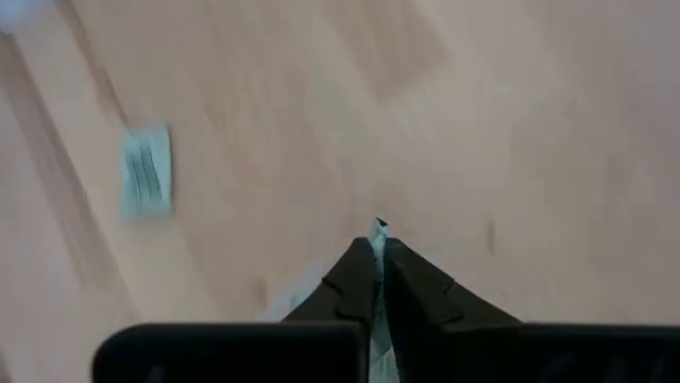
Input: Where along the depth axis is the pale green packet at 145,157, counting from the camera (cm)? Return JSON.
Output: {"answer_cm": 21.2}
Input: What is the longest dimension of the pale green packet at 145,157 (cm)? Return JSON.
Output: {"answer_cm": 5.5}
